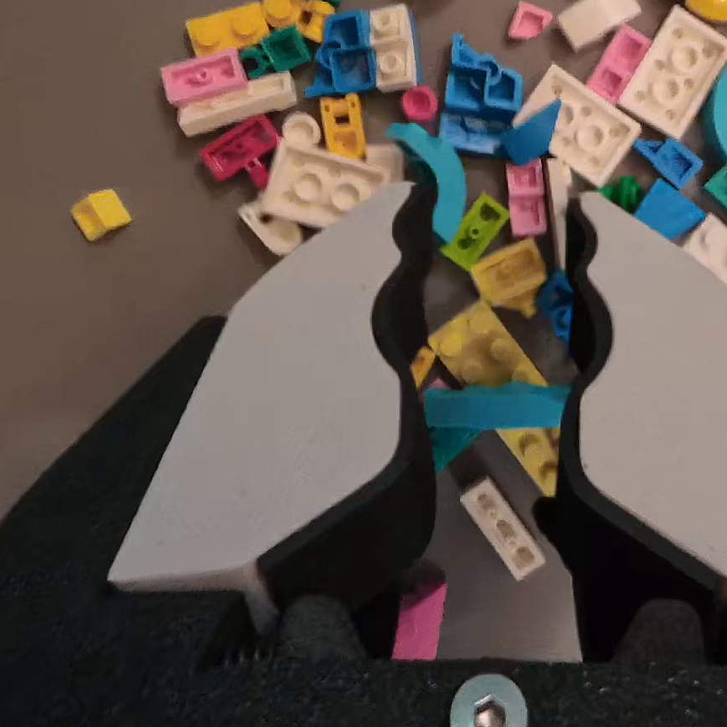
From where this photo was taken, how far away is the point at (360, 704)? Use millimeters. 56 mm
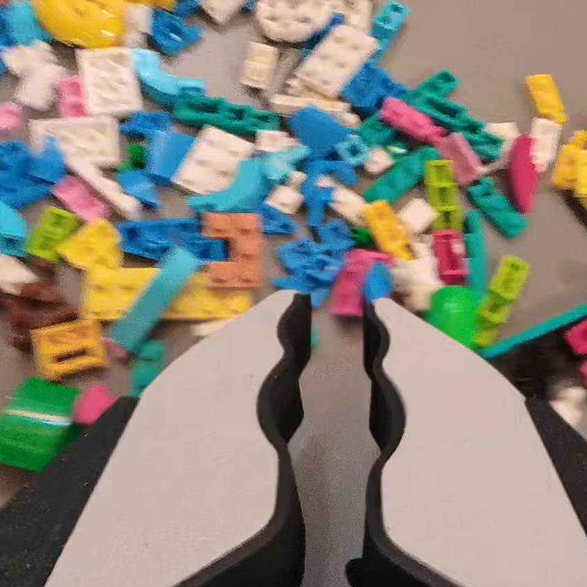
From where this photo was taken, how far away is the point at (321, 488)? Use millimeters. 158 mm
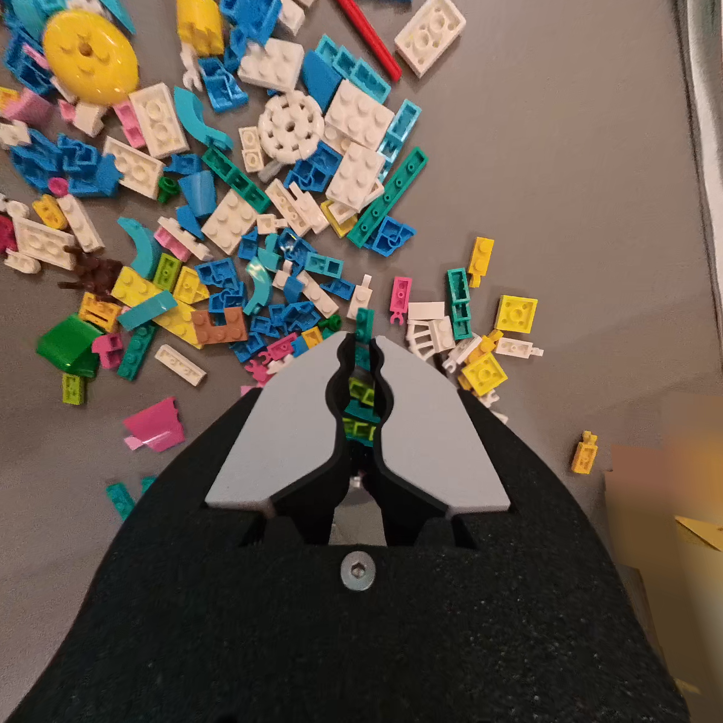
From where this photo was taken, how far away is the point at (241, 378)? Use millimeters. 158 mm
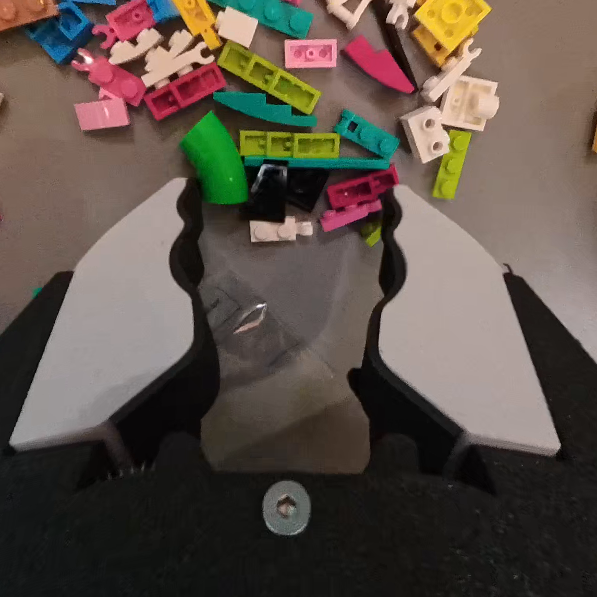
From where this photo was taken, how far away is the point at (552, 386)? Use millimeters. 72 mm
